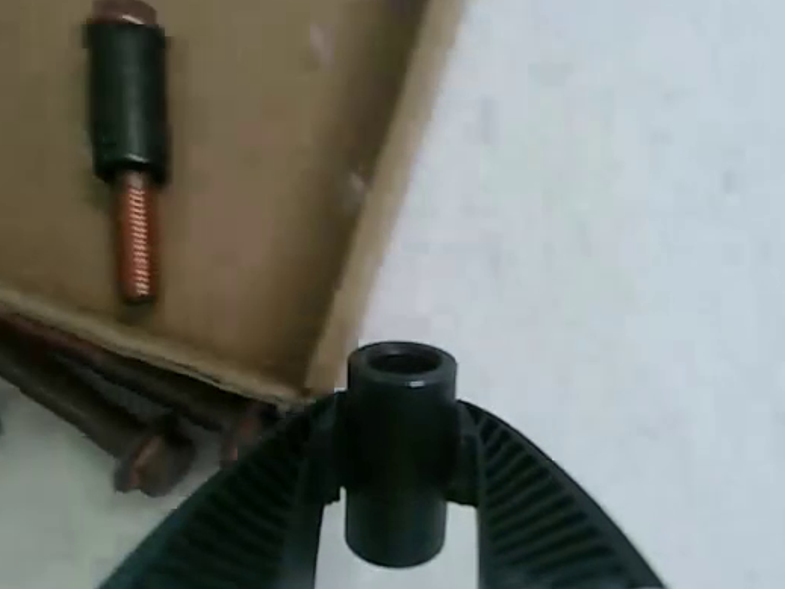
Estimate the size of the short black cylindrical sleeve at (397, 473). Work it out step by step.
Physical span ≈ 4.0 cm
Edges: (387, 566), (412, 343)
Span in pixels = √((412 − 387)² + (566 − 343)²) = 224 px
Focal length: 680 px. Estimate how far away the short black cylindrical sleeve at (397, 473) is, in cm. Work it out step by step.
Depth = focal length × physical span / span in pixels = 680 × 4.0 / 224 = 12.1 cm
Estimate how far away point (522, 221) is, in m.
0.187
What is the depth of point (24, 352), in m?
0.167
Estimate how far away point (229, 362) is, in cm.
17.1
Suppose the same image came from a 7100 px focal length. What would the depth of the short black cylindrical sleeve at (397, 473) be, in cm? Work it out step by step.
Depth = focal length × physical span / span in pixels = 7100 × 4.0 / 224 = 126.8 cm
